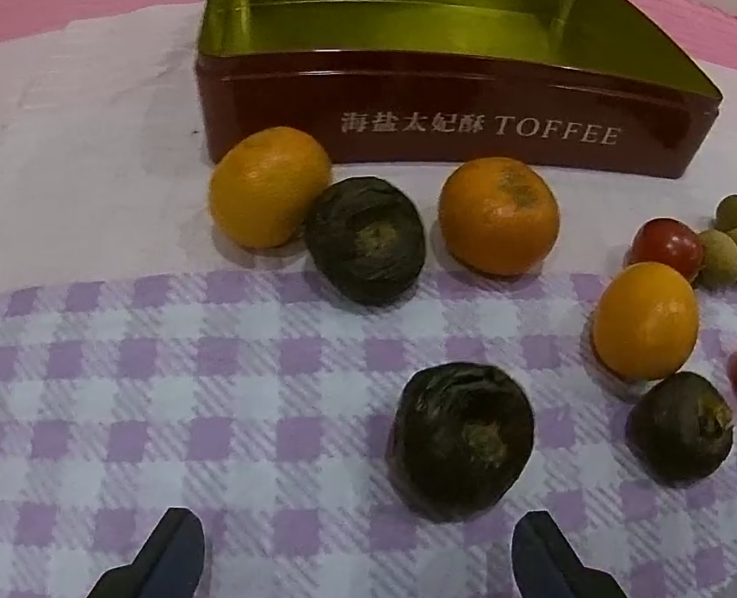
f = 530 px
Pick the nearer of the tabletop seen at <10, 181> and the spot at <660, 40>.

The tabletop seen at <10, 181>.

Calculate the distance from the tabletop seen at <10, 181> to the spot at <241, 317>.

About 14.1 centimeters.

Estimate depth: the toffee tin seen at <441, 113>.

About 19.3 centimeters.

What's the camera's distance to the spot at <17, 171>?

About 20.1 centimeters.

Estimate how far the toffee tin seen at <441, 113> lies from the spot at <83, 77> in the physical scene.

About 20.3 centimeters.

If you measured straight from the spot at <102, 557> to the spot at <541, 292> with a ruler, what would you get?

About 16.2 centimeters.

